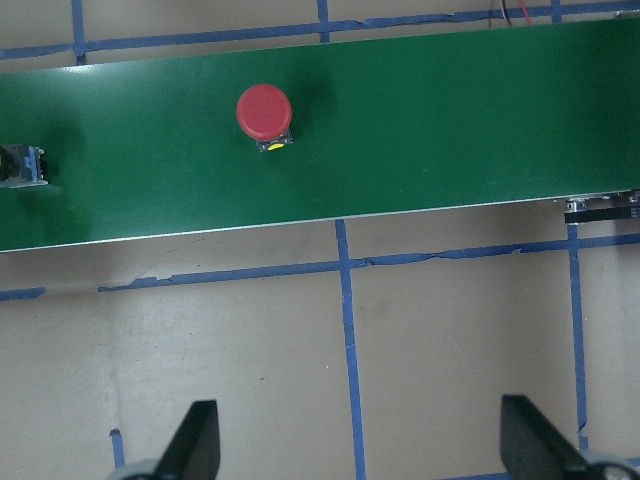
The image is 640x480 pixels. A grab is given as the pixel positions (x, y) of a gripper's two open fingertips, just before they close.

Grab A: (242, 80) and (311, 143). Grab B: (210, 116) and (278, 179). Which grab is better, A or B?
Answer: A

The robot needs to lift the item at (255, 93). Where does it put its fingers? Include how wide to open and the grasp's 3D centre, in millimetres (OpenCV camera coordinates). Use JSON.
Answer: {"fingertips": [[231, 135], [304, 107]], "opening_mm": 62, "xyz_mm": [-43, -94, 369]}

